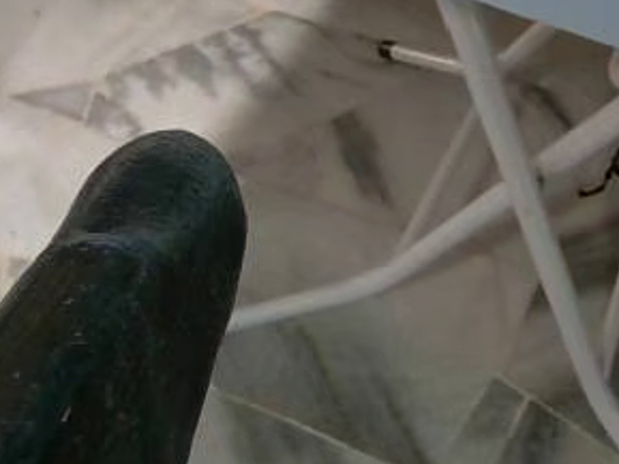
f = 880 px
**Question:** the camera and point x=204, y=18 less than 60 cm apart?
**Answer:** No.

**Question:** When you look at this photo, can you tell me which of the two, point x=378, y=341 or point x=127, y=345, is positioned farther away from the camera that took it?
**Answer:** Point x=378, y=341 is the farther one.

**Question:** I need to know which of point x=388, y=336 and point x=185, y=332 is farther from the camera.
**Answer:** Point x=388, y=336 is further.

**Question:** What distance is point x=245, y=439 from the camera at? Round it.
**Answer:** Somewhere near 94 cm.

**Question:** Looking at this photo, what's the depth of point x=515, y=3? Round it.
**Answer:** Roughly 27 cm.

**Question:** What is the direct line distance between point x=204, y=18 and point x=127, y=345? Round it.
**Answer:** Estimated: 125 cm.

